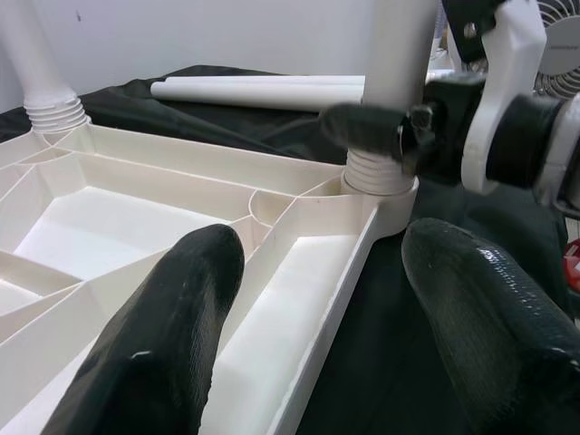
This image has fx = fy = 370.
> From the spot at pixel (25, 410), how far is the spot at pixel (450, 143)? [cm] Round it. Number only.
23
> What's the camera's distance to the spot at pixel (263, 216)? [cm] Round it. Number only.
26
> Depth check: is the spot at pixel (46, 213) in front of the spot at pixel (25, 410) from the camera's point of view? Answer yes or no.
No
